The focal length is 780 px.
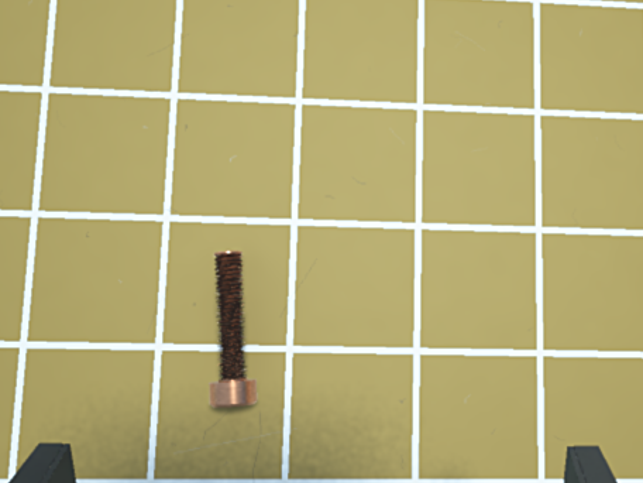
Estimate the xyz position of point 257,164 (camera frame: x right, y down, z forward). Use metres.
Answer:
(-0.018, -0.022, 0.226)

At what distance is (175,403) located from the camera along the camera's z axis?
0.715ft

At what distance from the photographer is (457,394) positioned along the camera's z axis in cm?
21.9

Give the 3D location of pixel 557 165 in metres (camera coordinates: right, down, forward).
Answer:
(0.070, -0.022, 0.227)

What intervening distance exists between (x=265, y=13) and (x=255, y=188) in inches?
2.07

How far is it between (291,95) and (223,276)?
57 mm

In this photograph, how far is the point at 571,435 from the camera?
0.713ft

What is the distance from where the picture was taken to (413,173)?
0.226 metres

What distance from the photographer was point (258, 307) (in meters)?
0.221

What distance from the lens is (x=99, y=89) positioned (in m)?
0.228

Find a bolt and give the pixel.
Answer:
(231,336)

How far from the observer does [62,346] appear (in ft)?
0.721

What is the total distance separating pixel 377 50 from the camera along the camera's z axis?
0.230 meters
